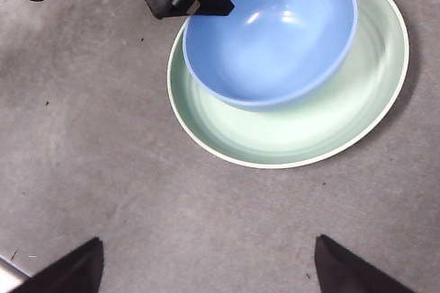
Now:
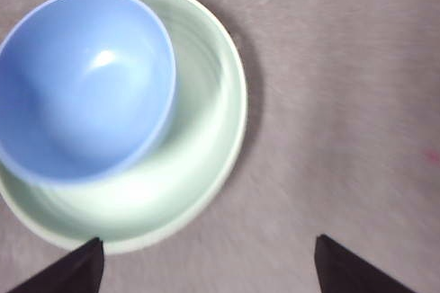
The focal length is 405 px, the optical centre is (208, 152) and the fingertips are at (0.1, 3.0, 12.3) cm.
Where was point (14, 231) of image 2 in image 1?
[165, 140]
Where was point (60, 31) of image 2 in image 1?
out of view
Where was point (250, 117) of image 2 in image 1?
[400, 95]
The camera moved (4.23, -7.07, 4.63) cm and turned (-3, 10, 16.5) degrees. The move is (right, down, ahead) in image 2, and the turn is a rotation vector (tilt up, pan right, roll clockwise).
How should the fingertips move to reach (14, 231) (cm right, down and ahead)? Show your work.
Same point in image 1: (165, 140)
Lens distortion: small
Without the rotation = (165, 140) rotated by (3, -10, -16.5) degrees = (87, 142)
Disparity in y = 142 - 231 = -89 px
Pixels from centre = 142 - 152 = -10 px
Depth = (focal length × move down - pixels from centre × move ahead) / disparity = (405 × (-7.07) - (-10) × 4.63) / (-89) = (-2863.35 - (-46.3)) / (-89) = -2817.05 / (-89) = 31.7 cm
Right of the camera ≈ -15.0 cm
Down from the camera ≈ 6.1 cm
From the fingertips = (right, down, depth) - fingertips = (-15.0, 6.1, 31.7) - (0.1, 3.0, 12.3) = (-15.1, 3.1, 19.4) cm
Would closing now pinch that exact spot? no
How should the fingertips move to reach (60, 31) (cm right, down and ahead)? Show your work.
Same point in image 1: out of view, so can't triangulate
Estimated depth ≈ 30.9 cm
Right of the camera = (x - centre x) × depth / focal length = (60 - 208) × 30.9 / 405 = -11.3 cm
Down from the camera = (y - centre y) × depth / focal length = (31 - 152) × 30.9 / 405 = -9.2 cm
From the fingertips = (right, down, depth) - fingertips = (-11.3, -9.2, 30.9) - (0.1, 3.0, 12.3) = (-11.4, -12.2, 18.6) cm
Would closing now pinch that exact spot? no
